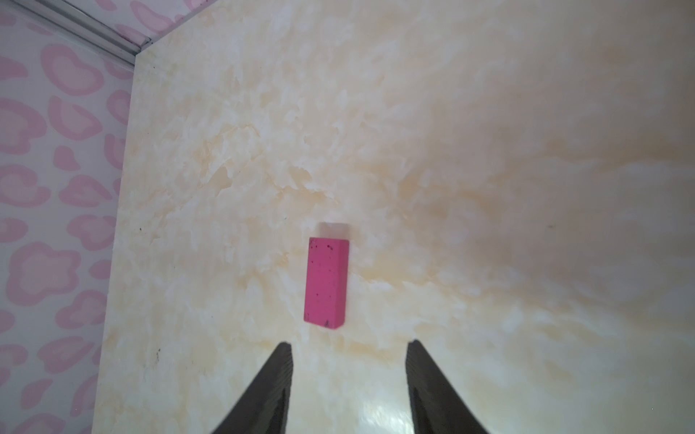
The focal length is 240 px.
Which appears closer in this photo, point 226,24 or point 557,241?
point 557,241

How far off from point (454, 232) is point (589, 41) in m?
0.12

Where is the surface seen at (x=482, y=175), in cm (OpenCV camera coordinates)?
(8.5, -2.4, 14.9)

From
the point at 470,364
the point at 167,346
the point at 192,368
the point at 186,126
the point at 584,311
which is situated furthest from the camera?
the point at 186,126

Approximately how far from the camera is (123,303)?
1.181ft

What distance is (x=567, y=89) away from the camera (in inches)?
5.24

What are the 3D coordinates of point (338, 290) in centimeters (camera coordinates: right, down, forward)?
(-0.4, 5.0, 17.8)

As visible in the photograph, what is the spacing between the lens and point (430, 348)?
15.5 cm

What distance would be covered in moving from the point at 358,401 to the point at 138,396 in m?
0.33

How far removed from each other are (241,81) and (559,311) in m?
0.33

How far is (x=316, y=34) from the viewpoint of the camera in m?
0.23

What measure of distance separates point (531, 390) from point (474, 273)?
0.06m

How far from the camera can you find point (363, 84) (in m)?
0.20

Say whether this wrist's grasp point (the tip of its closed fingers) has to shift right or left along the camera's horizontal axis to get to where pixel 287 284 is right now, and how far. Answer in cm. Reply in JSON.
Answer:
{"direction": "left", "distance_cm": 5.1}

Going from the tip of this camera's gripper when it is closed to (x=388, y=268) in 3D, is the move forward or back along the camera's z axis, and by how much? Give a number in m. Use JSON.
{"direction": "forward", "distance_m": 0.078}

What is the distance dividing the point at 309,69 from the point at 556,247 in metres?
0.23

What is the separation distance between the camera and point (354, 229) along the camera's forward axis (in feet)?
0.62

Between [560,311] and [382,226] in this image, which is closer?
[560,311]

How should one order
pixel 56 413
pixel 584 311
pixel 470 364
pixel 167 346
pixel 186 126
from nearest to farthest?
pixel 584 311
pixel 470 364
pixel 167 346
pixel 186 126
pixel 56 413

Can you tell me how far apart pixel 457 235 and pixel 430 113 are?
0.08 m

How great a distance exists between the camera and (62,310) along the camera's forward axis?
40.4 centimetres

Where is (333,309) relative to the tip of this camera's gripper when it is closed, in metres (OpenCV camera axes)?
(-0.008, 0.011, 0.080)

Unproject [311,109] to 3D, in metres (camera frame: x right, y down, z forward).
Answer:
(-0.030, -0.091, 0.220)

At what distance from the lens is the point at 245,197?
9.92 inches

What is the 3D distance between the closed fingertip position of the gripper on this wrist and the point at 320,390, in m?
0.12

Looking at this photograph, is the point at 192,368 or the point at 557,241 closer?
the point at 557,241

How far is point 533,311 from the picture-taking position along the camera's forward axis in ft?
0.43
